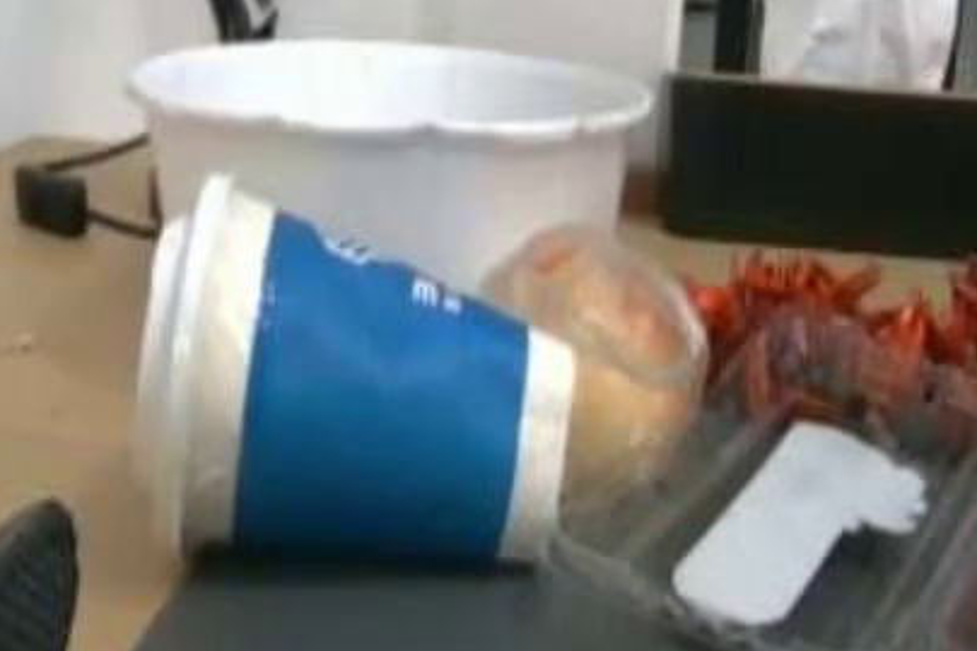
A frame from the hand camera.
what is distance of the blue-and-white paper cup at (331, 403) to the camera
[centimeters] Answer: Its depth is about 31.8 centimeters.
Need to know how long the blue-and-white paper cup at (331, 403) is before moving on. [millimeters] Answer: Roughly 117 millimeters at its longest.
